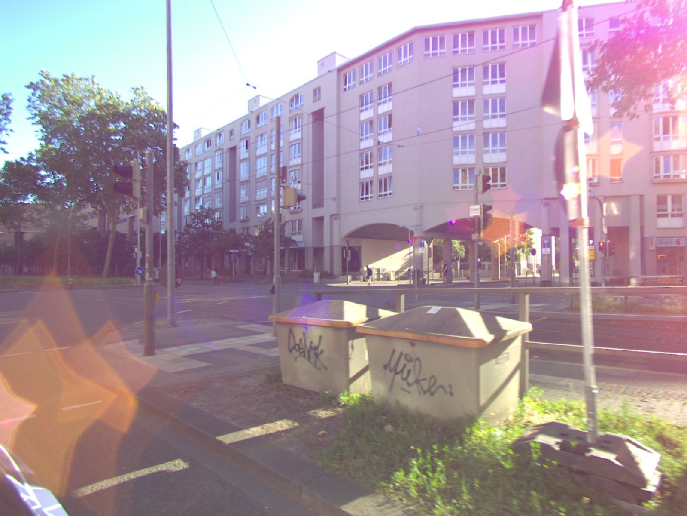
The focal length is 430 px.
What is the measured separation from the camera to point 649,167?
3037 centimetres

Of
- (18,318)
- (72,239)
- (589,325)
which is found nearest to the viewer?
(589,325)

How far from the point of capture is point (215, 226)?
60.2 m

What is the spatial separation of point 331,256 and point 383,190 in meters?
8.69

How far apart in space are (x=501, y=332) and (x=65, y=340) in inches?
362

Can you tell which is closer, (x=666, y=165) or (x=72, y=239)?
(x=666, y=165)

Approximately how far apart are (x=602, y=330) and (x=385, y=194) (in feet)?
95.8

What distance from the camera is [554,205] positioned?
32.2m

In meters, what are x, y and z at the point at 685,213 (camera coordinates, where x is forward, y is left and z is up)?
(29.75, -24.40, 3.04)

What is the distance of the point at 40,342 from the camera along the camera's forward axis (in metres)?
8.80

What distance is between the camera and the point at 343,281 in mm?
41275

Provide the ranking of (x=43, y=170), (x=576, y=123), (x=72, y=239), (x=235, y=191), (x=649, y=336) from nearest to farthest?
(x=576, y=123)
(x=649, y=336)
(x=43, y=170)
(x=235, y=191)
(x=72, y=239)

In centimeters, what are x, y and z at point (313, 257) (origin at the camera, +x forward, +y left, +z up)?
(4490, 316, 5)

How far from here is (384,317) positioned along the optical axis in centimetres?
1225

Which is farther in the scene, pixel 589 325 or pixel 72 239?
pixel 72 239

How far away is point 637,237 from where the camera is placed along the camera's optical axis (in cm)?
3037

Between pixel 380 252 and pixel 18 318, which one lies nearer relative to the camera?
pixel 18 318

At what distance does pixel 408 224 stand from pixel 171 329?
27844 mm

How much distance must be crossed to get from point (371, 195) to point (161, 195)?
1941 centimetres

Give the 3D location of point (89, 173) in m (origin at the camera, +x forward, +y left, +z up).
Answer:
(37.26, 21.67, 6.96)

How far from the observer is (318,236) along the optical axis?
45.5 meters

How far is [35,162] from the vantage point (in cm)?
4794

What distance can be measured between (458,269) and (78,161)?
43.1 metres
